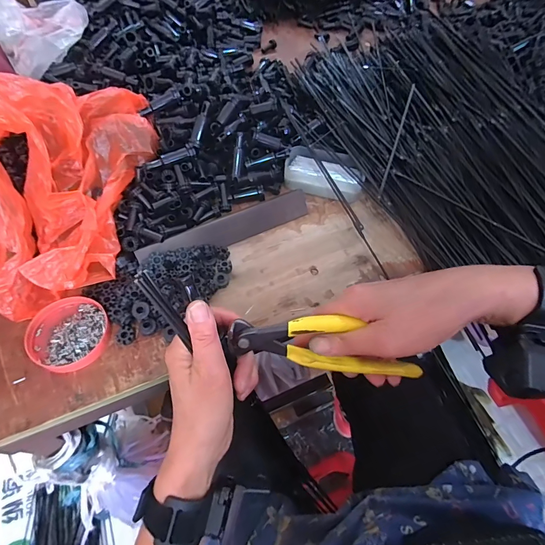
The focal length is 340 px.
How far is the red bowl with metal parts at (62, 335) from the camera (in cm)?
37.9
